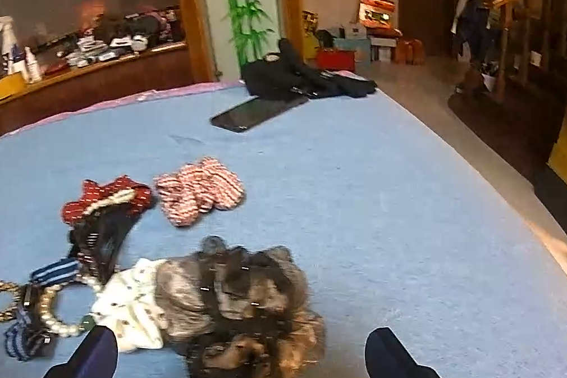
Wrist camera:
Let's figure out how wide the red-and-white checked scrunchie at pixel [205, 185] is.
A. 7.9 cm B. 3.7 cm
A

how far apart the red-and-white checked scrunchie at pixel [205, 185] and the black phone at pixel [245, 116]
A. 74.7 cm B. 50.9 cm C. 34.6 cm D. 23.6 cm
D

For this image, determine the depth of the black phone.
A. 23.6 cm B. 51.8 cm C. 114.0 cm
B

